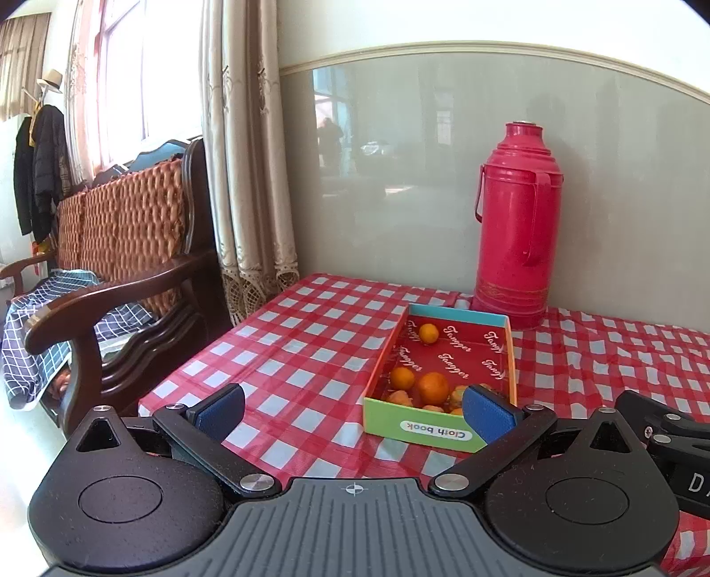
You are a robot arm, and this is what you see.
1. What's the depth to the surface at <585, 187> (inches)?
20.1
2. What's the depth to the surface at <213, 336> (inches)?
35.5
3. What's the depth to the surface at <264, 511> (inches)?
2.0
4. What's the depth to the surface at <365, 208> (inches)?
29.4
